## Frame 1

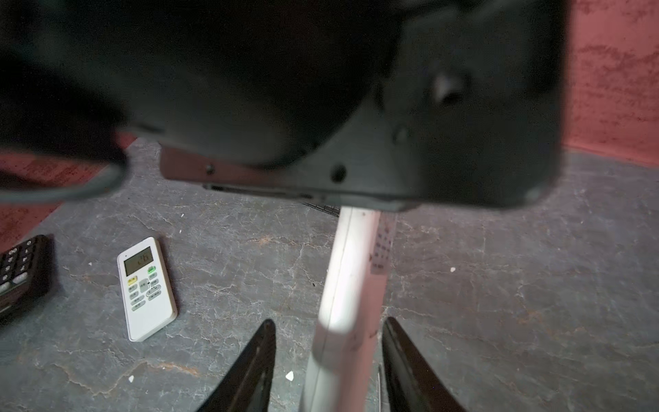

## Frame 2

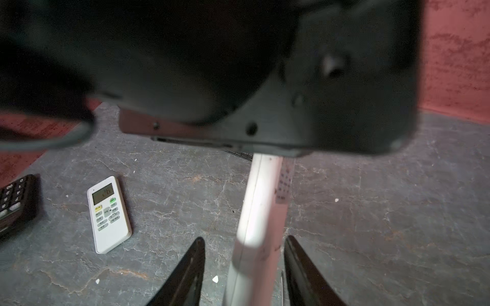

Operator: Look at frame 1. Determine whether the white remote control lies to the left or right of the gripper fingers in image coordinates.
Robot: left
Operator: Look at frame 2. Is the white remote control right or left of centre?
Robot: left
